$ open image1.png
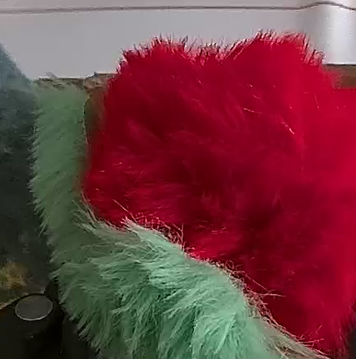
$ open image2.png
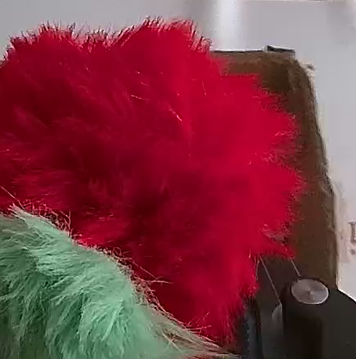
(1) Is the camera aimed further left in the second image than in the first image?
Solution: No
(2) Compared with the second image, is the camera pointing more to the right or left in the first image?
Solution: Left
